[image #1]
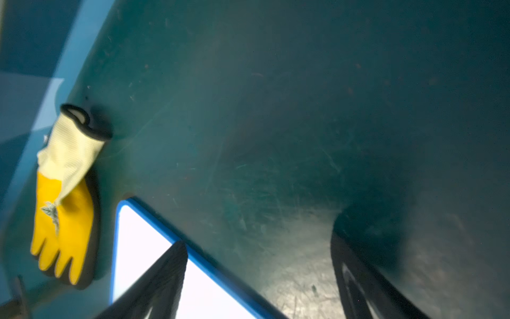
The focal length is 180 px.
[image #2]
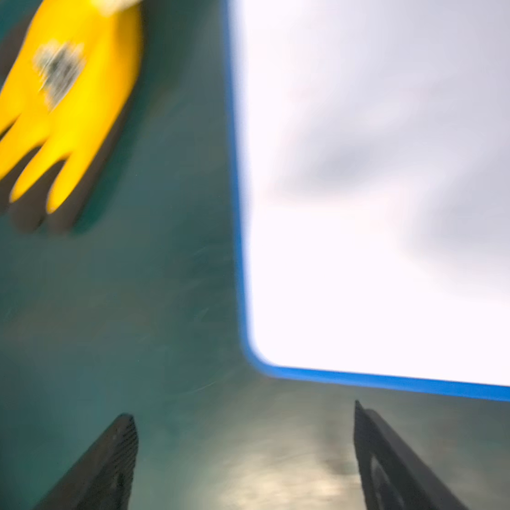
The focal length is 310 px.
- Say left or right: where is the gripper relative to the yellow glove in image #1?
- right
